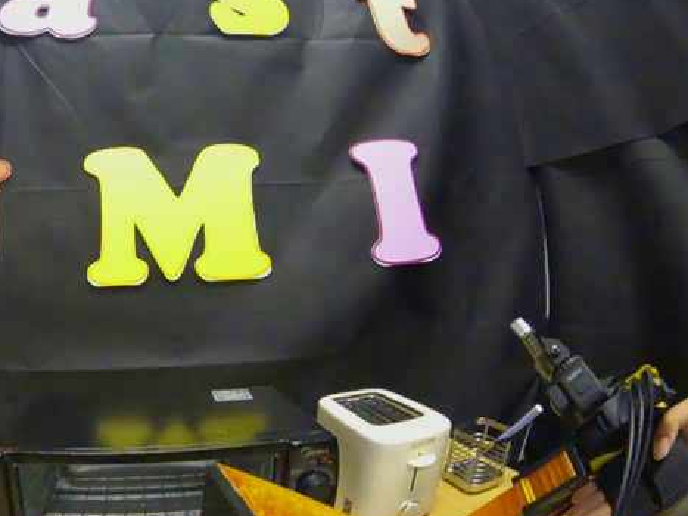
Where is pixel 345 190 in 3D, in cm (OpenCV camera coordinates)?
(0.8, -14.3, 91.5)

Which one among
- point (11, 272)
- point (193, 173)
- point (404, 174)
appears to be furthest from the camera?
point (404, 174)

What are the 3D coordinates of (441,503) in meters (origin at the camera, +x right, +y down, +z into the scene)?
(0.179, 0.361, 0.574)

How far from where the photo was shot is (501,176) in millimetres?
1070

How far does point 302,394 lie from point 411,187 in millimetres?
502

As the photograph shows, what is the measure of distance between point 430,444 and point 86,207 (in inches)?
27.31

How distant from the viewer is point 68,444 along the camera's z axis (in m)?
0.321

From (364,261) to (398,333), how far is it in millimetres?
175

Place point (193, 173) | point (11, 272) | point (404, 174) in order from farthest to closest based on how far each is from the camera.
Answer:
point (404, 174) → point (193, 173) → point (11, 272)

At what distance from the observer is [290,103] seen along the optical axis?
0.908 metres

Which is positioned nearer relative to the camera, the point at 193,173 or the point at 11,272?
the point at 11,272

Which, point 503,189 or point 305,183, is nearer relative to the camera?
point 305,183

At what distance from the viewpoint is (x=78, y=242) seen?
714 millimetres

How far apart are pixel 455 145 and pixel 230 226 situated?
55.6cm

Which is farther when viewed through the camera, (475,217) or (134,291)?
(475,217)

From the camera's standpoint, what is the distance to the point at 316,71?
3.036ft

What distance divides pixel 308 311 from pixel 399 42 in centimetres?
71.3

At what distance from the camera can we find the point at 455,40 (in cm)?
106.5

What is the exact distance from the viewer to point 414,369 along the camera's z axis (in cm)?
95.4

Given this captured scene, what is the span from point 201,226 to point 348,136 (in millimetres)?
368

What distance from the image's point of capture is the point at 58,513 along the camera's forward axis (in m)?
0.378

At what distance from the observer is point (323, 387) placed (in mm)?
860

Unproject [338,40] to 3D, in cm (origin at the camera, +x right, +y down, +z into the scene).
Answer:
(3.8, -52.3, 94.7)
